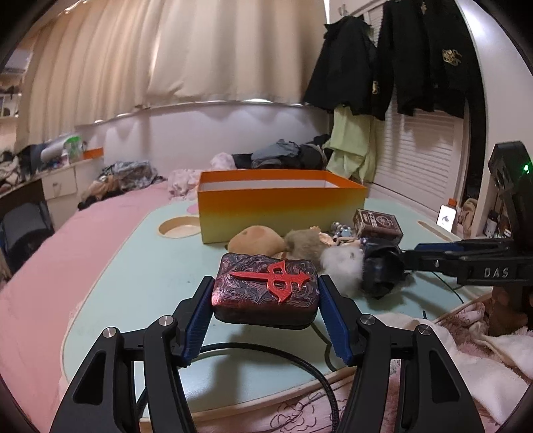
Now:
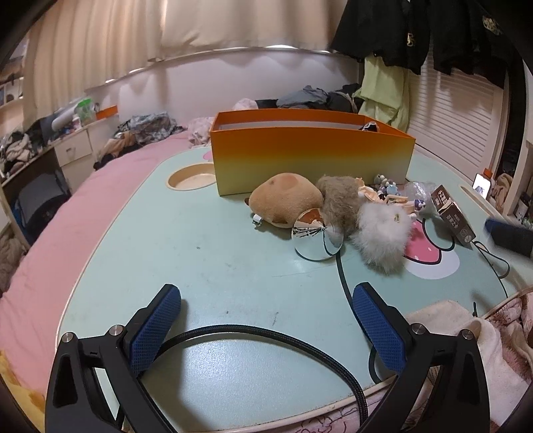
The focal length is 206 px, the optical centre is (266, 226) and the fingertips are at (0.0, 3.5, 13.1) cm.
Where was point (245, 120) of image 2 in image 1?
[224, 179]
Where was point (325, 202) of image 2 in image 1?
[294, 251]
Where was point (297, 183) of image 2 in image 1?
[264, 233]
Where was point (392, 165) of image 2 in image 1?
[345, 212]
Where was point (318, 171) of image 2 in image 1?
[284, 223]
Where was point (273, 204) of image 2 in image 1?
[246, 249]
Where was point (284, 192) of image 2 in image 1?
[255, 240]
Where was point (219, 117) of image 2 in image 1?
[202, 176]
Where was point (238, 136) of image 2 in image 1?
[220, 196]
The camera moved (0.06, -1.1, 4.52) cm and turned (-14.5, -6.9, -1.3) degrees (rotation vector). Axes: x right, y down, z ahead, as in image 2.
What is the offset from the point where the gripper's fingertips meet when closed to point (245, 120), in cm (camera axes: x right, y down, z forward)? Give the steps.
Same point in image 1: (224, 179)
Lens distortion: too large to triangulate
Depth ≈ 26.5 cm
Right of the camera ≈ -3.0 cm
Down from the camera ≈ -15.1 cm
Offset = (right, down, depth) − fingertips = (-3.0, -15.1, 26.5) − (0.0, 3.5, 13.1) = (-3.0, -18.6, 13.4) cm
Would the fingertips close on that exact spot? no
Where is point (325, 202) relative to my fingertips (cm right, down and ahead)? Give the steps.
Same point in image 1: (294, 251)
Lens distortion: too large to triangulate
Depth ≈ 14.5 cm
Right of the camera = (x − centre x) × depth / focal length = (325 − 266) × 14.5 / 206 = 4.2 cm
Down from the camera = (y − centre y) × depth / focal length = (202 − 226) × 14.5 / 206 = -1.7 cm
Offset = (right, down, depth) − fingertips = (4.2, -1.7, 14.5) − (0.0, 3.5, 13.1) = (4.2, -5.2, 1.4) cm
Would the fingertips close on that exact spot? no
